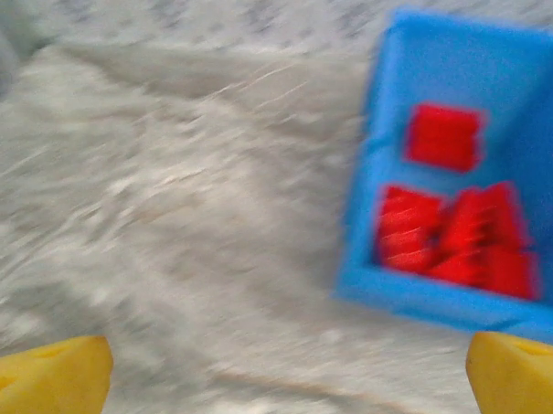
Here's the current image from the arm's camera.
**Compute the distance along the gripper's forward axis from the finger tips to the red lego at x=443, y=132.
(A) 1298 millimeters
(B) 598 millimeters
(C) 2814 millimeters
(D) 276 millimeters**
D

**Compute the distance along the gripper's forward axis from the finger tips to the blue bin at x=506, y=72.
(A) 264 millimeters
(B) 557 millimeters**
A

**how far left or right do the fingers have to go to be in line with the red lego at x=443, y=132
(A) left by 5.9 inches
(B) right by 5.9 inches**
B

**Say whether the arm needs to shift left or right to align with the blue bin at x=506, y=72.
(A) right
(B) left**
A

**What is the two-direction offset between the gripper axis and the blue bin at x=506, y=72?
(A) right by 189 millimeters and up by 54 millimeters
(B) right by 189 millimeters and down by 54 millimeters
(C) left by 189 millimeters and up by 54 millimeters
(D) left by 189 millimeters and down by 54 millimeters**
A

